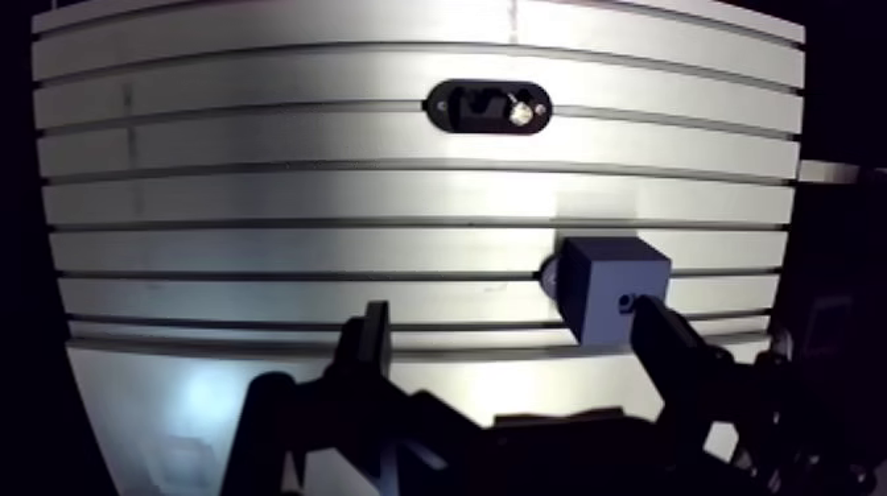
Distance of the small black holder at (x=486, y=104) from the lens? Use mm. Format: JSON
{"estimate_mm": 391}
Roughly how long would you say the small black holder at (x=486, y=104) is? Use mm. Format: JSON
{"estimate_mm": 108}
